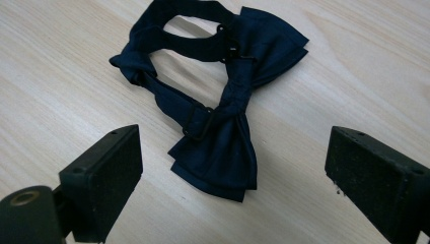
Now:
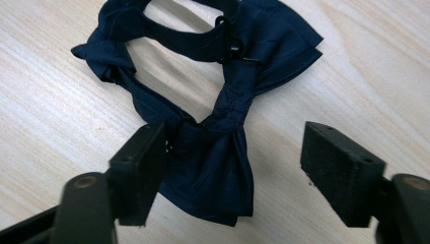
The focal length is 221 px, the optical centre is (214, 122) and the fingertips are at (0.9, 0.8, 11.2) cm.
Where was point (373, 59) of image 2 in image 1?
[356, 54]
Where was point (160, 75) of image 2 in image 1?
[177, 78]
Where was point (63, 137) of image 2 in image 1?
[99, 132]
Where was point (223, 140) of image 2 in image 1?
[229, 124]
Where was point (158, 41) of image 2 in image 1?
[174, 50]
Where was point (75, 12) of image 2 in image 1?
[111, 35]
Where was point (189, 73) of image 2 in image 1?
[199, 75]
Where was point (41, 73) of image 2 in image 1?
[84, 82]
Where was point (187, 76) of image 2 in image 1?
[198, 78]
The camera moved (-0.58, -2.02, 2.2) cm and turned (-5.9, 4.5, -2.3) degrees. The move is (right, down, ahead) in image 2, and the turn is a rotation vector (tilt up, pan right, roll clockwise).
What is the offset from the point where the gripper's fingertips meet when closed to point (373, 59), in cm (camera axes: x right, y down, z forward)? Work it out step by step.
Same point in image 1: (356, 54)
Lens distortion: small
Without the rotation = (356, 54) rotated by (5.9, -4.5, 2.3) degrees = (340, 38)
Shift in x = 340 - 373 = -33 px
Pixels from centre = 340 - 214 = 126 px
Depth = (focal length × move right - pixels from centre × move ahead) / shift = (221 × (-0.58) - 126 × 2.2) / (-33) = (-128.18 - 277.2) / (-33) = -405.38 / (-33) = 12.3 cm
Right of the camera ≈ 9.0 cm
Down from the camera ≈ -3.6 cm
Offset = (right, down, depth) - fingertips = (9.0, -3.6, 12.3) - (0.9, 0.8, 11.2) = (8.1, -4.4, 1.1) cm
Between the fingers? no
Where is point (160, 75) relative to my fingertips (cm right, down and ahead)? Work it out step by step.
Same point in image 1: (177, 78)
Lens distortion: small
Without the rotation = (177, 78) rotated by (5.9, -4.5, 2.3) degrees = (160, 51)
Shift in y = 51 - 75 = -24 px
Pixels from centre = 51 - 122 = -71 px
Depth = (focal length × move down - pixels from centre × move ahead) / shift = (221 × (-2.02) - (-71) × 2.2) / (-24) = (-446.42 - (-156.2)) / (-24) = -290.22 / (-24) = 12.1 cm
Right of the camera = (x - centre x) × depth / focal length = (160 - 214) × 12.1 / 221 = -3.0 cm
Down from the camera = (y - centre y) × depth / focal length = (75 - 122) × 12.1 / 221 = -2.6 cm
Offset = (right, down, depth) - fingertips = (-3.0, -2.6, 12.1) - (0.9, 0.8, 11.2) = (-3.9, -3.4, 0.9) cm
Between the fingers? no
